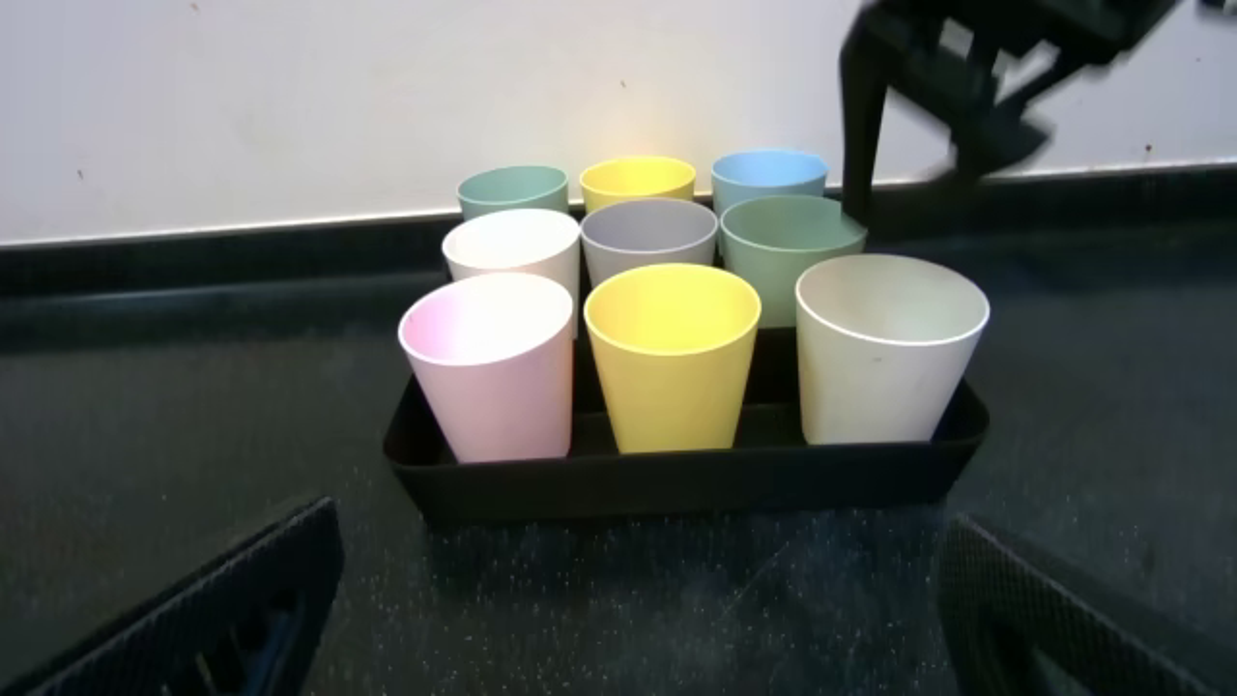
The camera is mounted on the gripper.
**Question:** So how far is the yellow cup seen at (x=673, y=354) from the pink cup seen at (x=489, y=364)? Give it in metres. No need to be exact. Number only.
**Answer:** 0.07

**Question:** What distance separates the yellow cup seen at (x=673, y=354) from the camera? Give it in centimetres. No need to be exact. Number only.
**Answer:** 24

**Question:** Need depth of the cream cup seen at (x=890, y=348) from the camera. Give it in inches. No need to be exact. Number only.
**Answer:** 9

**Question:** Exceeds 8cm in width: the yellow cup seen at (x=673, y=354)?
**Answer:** No.

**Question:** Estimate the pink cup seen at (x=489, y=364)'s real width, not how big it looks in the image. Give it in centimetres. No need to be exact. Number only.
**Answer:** 7

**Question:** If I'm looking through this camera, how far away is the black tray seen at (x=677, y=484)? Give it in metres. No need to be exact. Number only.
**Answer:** 0.27

